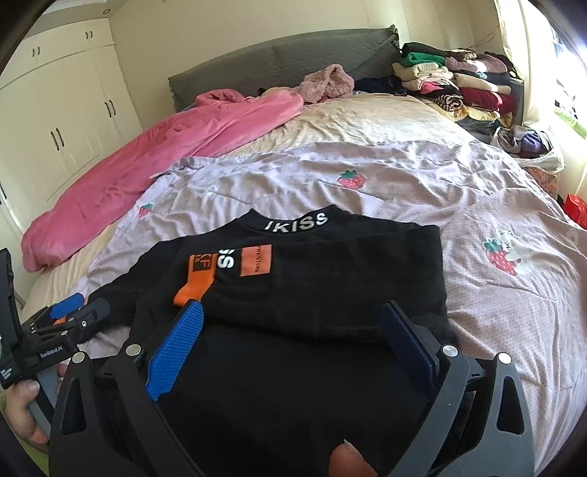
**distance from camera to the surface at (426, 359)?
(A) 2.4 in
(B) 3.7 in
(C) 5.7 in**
(A) 2.4 in

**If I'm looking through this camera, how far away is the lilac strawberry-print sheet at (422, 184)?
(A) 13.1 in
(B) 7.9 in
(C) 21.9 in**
(A) 13.1 in

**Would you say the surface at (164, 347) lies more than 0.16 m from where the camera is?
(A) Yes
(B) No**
(B) No

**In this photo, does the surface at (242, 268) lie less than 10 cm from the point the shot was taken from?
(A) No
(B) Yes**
(A) No

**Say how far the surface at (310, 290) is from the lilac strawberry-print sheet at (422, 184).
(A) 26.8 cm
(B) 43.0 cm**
(A) 26.8 cm

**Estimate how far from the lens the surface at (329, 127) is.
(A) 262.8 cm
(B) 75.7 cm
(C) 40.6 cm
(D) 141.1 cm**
(B) 75.7 cm

